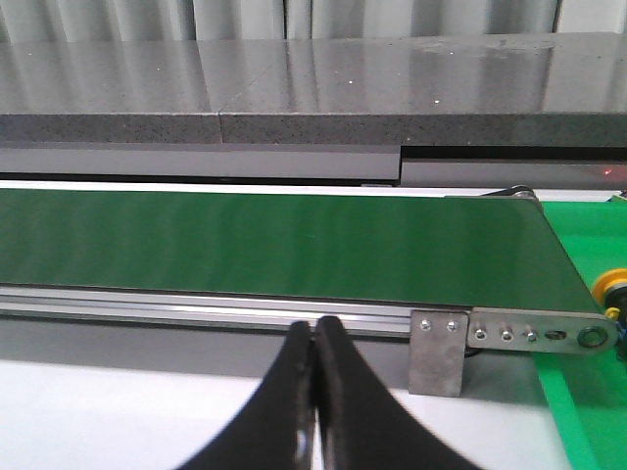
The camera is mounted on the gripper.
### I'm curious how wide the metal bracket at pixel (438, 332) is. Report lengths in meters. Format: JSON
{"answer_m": 0.03}

